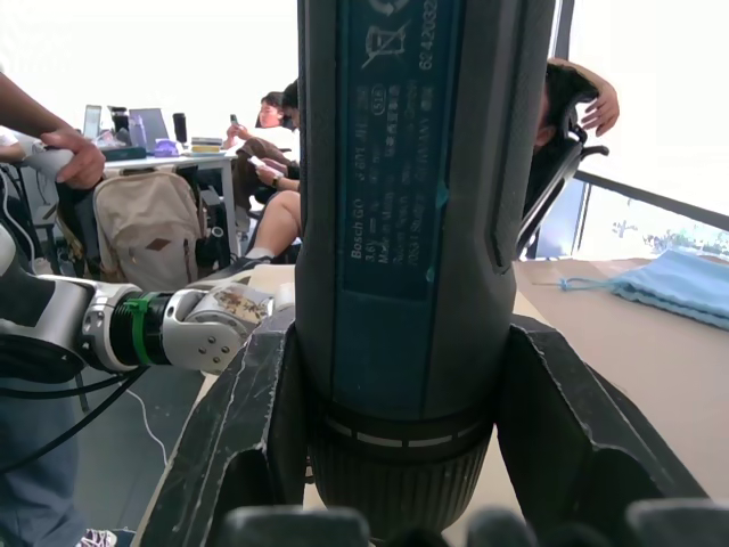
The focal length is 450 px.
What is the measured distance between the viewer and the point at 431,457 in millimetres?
75

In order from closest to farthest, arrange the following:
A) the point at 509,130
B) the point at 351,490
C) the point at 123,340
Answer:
the point at 509,130 → the point at 351,490 → the point at 123,340

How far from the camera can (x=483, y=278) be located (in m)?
0.065

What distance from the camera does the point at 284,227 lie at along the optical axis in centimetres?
141.0

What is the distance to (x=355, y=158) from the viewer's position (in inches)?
2.39

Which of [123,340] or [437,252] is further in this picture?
[123,340]

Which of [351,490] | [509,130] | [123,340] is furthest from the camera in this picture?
[123,340]

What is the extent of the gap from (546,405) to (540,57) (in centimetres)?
4.9

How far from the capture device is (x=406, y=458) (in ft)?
0.245

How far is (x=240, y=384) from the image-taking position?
65mm

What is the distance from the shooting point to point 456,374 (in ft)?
0.228

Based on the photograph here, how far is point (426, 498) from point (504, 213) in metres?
0.052

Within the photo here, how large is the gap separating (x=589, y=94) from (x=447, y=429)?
4.034 ft

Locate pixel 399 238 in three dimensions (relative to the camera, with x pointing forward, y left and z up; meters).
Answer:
(0.062, -0.005, 0.004)

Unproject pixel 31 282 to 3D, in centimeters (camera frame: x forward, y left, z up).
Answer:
(32.5, 24.1, -0.9)

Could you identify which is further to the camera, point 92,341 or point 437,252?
point 92,341

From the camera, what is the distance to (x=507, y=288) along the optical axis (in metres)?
0.069

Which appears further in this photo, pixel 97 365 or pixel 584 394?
pixel 97 365

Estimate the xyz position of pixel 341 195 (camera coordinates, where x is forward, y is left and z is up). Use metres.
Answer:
(0.062, 0.003, 0.010)

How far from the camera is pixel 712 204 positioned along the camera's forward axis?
89.5 centimetres

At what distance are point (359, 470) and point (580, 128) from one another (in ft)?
4.206

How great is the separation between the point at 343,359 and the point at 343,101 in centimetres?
3.8
